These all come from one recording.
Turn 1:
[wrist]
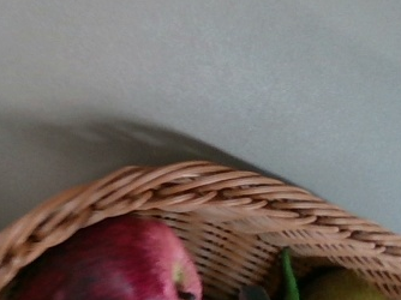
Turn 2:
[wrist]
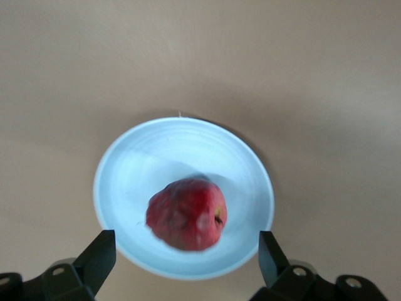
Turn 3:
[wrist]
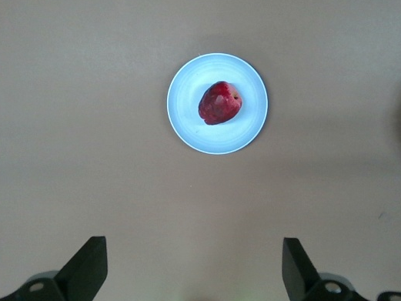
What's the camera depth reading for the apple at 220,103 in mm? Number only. 532
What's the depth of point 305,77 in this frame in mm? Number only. 579
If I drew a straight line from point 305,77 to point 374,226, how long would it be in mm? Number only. 355
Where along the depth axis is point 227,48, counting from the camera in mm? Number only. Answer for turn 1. 256
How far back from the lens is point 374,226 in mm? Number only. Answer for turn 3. 631
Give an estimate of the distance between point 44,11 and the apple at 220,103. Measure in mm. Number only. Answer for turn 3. 409
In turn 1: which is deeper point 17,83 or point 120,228 point 17,83
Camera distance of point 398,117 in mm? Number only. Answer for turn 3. 575
